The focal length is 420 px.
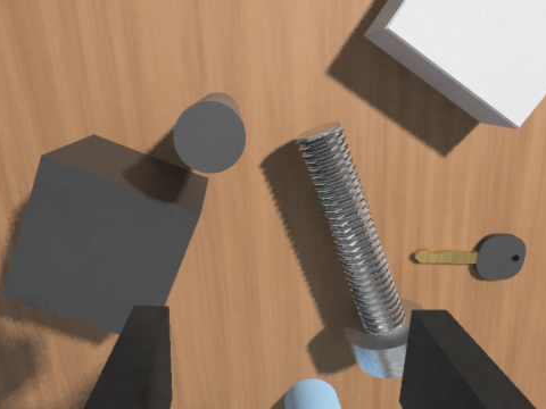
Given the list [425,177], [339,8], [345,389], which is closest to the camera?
[339,8]

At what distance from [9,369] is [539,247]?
28.0cm

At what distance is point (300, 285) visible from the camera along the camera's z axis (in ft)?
0.705

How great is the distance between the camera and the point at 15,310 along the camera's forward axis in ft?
0.669

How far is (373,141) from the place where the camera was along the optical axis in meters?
0.197

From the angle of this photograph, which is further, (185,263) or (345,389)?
(345,389)

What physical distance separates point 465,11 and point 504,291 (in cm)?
14.2

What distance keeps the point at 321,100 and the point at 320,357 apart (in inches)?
5.27

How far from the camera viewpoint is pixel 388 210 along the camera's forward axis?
0.208 meters

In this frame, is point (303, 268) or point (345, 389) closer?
point (303, 268)

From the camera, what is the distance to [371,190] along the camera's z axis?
0.204m

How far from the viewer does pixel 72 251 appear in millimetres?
141

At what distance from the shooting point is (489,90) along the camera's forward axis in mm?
168

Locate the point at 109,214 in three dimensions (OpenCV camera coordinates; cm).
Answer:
(-5.5, 0.3, 13.9)

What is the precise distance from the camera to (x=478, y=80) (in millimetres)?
167

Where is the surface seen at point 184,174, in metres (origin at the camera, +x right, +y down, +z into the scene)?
(-0.039, -0.013, 0.183)

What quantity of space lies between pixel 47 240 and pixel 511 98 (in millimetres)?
180
